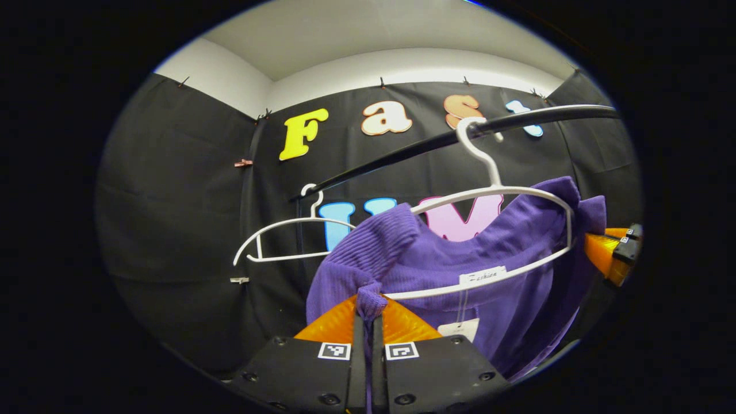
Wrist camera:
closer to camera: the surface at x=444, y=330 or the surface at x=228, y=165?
The surface at x=444, y=330, it seems.

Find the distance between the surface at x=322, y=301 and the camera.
It's 5.2 inches away.

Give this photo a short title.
Gripper handling a garment on a hanger

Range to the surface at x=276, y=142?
Maybe 36.5 inches.

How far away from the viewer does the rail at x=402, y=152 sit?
9.1 inches or so.

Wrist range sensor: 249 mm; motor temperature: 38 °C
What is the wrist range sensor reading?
249 mm

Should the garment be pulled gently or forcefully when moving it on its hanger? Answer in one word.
Gently

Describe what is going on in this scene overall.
A gripper with orange fingers is pinching part of a purple ribbed garment that is on a white hanger. Another white hanger hangs empty on the same dark rail. Behind them, black fabric covers the walls, with large colorful letters on it.

